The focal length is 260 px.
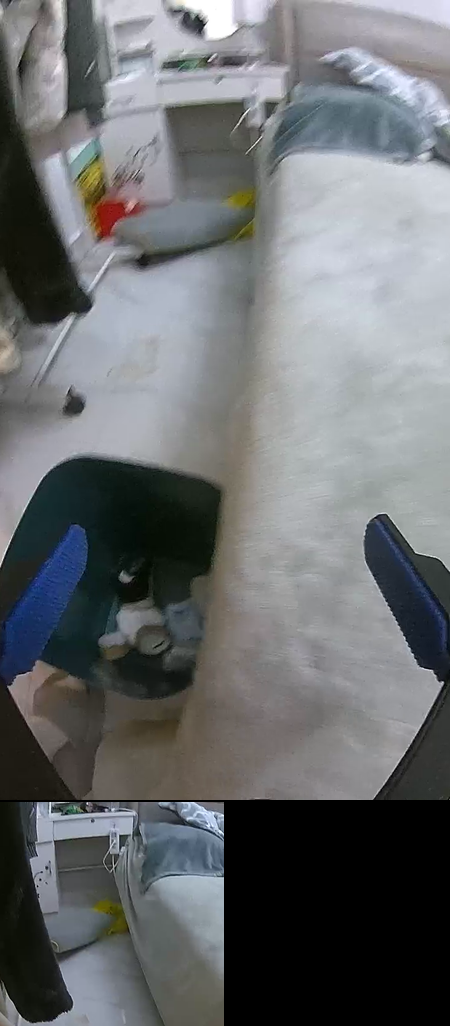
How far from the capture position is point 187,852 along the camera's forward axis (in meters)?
1.040

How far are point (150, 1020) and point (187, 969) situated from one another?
0.392 m

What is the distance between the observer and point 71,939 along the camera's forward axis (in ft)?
4.263

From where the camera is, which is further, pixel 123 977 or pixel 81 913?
pixel 81 913

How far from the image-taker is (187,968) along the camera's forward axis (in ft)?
1.858

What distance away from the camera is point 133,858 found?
4.221 ft

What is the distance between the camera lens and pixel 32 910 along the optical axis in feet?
1.544

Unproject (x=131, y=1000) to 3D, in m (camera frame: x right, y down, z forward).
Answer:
(0.069, 0.332, 0.973)

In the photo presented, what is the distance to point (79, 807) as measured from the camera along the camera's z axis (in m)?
1.601

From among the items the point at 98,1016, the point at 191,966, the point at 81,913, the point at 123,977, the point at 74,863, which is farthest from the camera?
the point at 74,863

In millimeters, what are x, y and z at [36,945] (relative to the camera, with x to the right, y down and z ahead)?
(-149, 54, 489)

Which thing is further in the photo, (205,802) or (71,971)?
(205,802)

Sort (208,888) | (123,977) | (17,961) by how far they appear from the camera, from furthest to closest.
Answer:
1. (123,977)
2. (208,888)
3. (17,961)

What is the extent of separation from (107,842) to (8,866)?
1.413 metres

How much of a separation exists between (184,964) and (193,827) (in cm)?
83.1

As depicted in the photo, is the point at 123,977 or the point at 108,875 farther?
the point at 108,875

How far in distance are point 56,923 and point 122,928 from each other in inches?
15.18

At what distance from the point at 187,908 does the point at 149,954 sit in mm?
260

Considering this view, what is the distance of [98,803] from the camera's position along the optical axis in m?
1.675

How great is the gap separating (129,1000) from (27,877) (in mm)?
692

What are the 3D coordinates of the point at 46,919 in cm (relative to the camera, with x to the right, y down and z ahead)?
(-39.6, 2.1, 152.7)

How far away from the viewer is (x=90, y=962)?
1245 mm

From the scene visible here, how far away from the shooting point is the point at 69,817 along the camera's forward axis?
1465 millimetres
